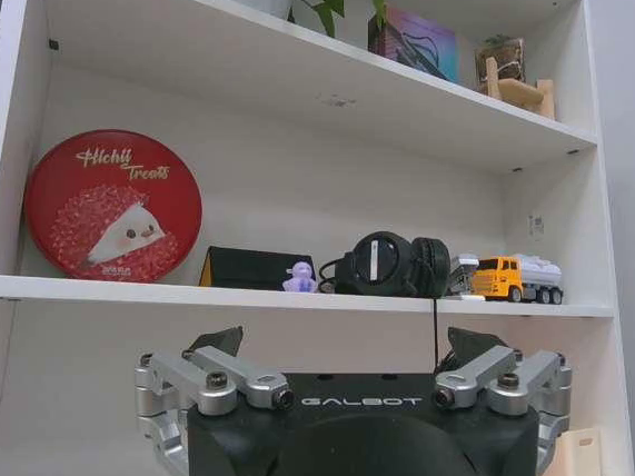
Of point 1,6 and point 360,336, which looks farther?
point 360,336

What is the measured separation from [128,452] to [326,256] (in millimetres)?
431

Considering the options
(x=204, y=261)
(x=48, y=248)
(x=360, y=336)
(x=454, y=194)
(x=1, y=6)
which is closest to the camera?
(x=1, y=6)

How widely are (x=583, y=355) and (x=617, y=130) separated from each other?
751 millimetres

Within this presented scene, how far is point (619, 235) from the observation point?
3.902ft

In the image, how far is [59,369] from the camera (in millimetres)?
584

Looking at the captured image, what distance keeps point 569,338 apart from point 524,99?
501mm

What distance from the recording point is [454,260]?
732 mm

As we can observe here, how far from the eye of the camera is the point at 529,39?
1.021 meters

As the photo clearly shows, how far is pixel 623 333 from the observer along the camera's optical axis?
3.808 ft

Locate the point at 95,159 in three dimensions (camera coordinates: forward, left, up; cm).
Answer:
(57.1, 29.1, 10.3)

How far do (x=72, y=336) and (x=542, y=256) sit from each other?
90.3cm

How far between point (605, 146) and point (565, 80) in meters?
0.454

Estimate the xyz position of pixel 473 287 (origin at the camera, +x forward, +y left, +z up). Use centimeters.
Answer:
(80.5, -29.1, -9.3)

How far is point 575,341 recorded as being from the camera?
85.7 centimetres

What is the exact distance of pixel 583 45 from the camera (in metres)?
0.900

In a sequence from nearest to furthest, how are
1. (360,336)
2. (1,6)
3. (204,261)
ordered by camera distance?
(1,6) < (204,261) < (360,336)

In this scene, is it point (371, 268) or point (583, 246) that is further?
point (583, 246)

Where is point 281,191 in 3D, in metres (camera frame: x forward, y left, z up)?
(0.774, 0.063, 0.082)

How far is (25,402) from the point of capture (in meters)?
0.562

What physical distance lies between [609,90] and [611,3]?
10.76 inches

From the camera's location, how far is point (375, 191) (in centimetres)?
87.3
